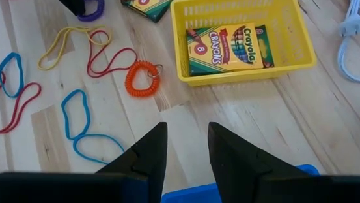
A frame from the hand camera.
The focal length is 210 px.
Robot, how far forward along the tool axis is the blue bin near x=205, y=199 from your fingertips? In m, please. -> 0.094
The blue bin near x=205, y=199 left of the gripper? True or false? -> False.
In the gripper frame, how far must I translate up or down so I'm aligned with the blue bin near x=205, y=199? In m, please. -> 0.148 down
